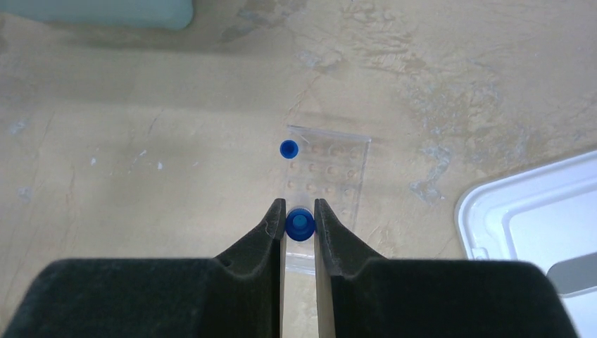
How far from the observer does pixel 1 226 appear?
0.325 m

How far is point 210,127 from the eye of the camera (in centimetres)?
30.7

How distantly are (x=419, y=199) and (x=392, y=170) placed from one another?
4.1 centimetres

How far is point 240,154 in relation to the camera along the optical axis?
0.308m

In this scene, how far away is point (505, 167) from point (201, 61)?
318 millimetres

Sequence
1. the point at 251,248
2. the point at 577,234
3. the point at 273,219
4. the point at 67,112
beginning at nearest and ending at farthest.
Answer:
the point at 251,248
the point at 273,219
the point at 577,234
the point at 67,112

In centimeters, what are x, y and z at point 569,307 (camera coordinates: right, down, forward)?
(25.6, 12.9, 29.2)

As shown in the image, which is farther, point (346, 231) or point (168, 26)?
point (168, 26)

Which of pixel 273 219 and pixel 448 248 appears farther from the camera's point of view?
pixel 448 248

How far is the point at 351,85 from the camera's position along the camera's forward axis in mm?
298

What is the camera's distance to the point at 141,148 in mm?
312

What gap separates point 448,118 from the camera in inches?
11.70

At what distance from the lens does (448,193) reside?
303 millimetres

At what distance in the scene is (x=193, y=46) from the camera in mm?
301

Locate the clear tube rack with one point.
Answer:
(338, 176)

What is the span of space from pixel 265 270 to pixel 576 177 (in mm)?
342

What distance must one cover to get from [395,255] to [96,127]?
33.3cm

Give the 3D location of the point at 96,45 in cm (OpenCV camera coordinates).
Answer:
(-21.0, -13.0, 30.5)
